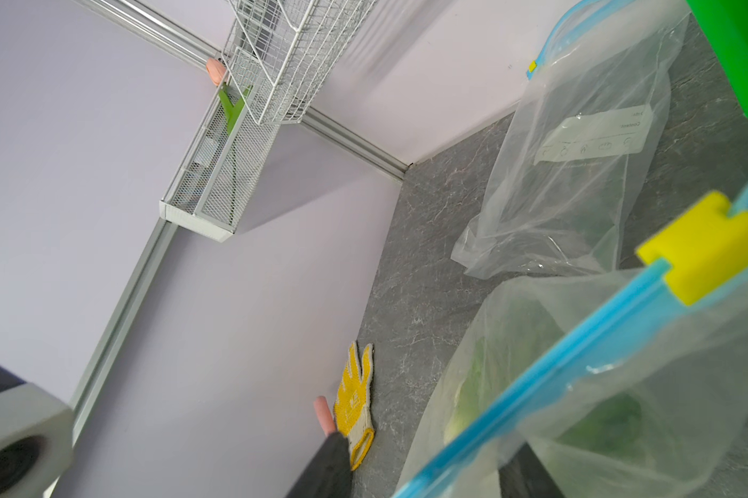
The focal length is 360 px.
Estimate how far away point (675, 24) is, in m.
0.361
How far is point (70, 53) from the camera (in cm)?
59.3
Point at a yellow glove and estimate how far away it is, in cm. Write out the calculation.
Position in the image: (352, 411)
Edges: (352, 343), (354, 469)
Span in pixels = sqrt((354 - 352)^2 + (469 - 343)^2) = 126 px
Real span: about 21.1 cm
Distance from the camera = focal length * real span / span in pixels = 360 * 21.1 / 126 = 60.3 cm
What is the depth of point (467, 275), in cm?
49.6
